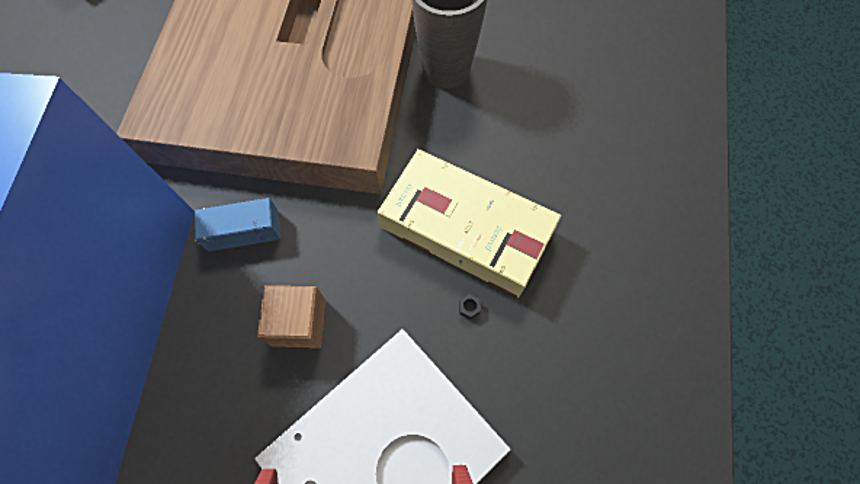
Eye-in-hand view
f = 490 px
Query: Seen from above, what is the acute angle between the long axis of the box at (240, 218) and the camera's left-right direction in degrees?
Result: Roughly 10°
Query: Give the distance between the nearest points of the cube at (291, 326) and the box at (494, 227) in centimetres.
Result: Roughly 6cm
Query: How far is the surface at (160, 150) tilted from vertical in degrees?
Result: Roughly 1°
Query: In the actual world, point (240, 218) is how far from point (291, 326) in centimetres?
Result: Roughly 9cm
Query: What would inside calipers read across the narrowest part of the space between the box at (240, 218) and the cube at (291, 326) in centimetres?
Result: Roughly 4cm
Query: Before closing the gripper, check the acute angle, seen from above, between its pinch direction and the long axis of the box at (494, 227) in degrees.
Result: Roughly 31°
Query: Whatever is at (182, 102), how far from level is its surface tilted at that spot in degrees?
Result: Roughly 0°
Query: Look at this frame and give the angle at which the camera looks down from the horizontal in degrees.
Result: Roughly 67°
